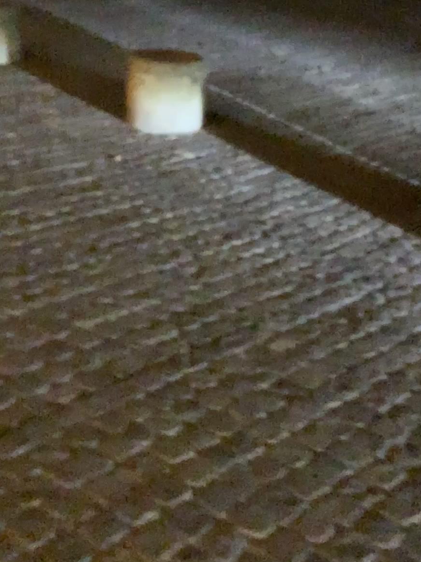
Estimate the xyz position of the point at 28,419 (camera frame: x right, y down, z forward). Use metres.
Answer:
(-0.49, 0.37, 2.13)

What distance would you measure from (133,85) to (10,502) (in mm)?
3432

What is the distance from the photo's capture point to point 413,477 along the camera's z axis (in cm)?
201

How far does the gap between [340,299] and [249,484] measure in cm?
113

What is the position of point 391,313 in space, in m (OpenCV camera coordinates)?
(0.66, 0.12, 2.84)

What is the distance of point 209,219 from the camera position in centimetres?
359

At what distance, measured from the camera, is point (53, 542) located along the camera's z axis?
1.74m

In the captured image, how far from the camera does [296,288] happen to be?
2.98 m

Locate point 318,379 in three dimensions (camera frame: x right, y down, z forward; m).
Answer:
(0.33, 0.30, 2.41)

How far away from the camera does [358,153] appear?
15.1 ft

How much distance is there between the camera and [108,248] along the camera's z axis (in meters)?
3.20

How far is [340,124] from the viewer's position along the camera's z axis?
4.95m

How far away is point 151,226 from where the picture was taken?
11.3 feet

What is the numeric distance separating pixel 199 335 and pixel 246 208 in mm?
1288

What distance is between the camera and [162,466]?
1.99 metres

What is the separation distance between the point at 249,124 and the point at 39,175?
1536mm
